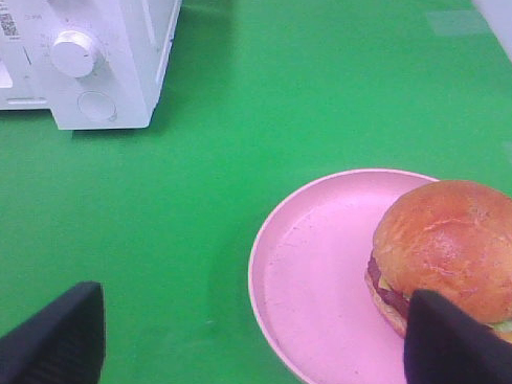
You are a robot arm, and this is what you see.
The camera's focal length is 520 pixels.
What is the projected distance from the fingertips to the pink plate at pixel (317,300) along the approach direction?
In the pointing direction, the distance still to close between the jaws and the pink plate is 22.8 centimeters.

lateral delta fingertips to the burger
Measured sideways from the fingers, the position of the burger is 11.2 centimeters right.

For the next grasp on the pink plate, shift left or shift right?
To reach the pink plate, the hand has to go right.

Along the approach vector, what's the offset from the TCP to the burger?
Along the tool axis, the burger sits beyond the tool tip by 15.3 centimeters.

